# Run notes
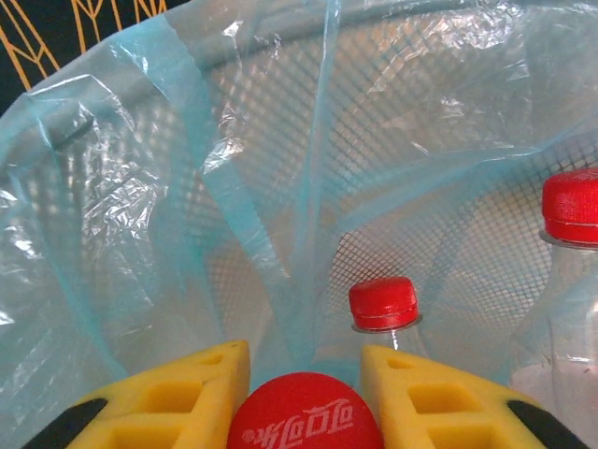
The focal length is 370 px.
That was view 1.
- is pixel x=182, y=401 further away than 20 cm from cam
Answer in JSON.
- {"estimate": false}
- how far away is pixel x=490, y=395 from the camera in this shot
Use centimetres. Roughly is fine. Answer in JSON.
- {"estimate_cm": 7}
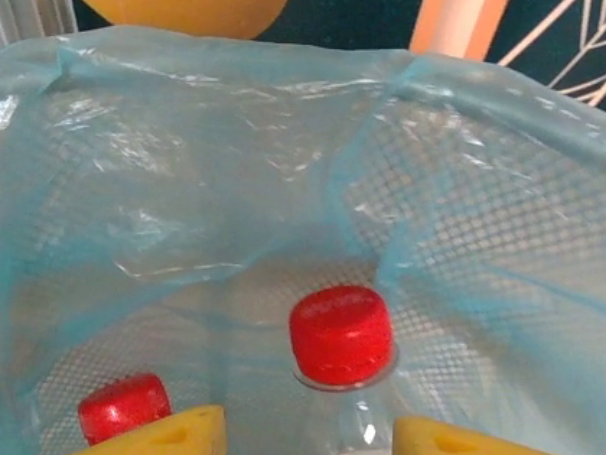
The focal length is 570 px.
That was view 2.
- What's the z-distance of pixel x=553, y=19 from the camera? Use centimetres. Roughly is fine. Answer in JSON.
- {"estimate_cm": 29}
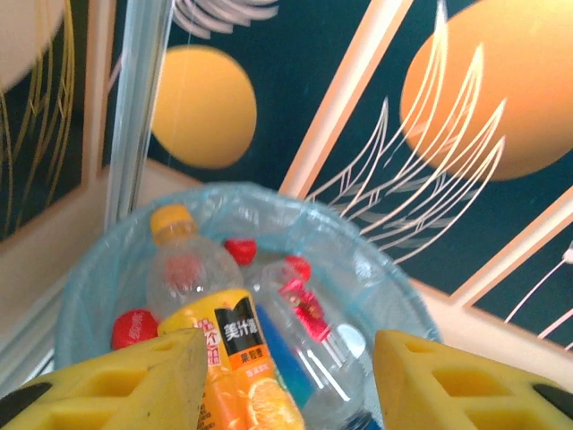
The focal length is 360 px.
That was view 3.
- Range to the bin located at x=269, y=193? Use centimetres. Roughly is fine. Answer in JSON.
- {"estimate_cm": 32}
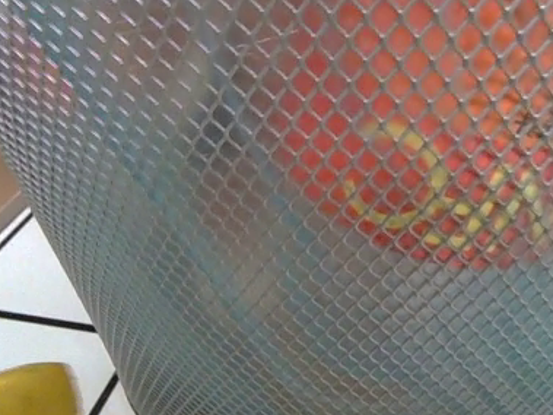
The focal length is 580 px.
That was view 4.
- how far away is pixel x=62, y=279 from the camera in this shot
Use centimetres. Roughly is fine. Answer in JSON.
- {"estimate_cm": 29}
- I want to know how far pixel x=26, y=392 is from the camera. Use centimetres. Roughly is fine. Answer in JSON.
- {"estimate_cm": 9}
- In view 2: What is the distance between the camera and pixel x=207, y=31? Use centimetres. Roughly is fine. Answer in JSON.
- {"estimate_cm": 36}
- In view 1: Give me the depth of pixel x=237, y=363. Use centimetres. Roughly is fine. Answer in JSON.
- {"estimate_cm": 8}
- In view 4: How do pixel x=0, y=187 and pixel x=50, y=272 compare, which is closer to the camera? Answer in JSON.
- {"estimate": "pixel x=50, y=272"}
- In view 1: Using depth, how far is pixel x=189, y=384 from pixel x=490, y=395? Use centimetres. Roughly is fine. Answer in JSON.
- {"estimate_cm": 6}
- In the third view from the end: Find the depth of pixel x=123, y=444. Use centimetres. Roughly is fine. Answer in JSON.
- {"estimate_cm": 8}
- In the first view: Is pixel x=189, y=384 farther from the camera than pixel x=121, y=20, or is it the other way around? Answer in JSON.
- {"estimate": "pixel x=121, y=20"}
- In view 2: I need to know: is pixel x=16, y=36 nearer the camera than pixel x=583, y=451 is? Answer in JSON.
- {"estimate": false}
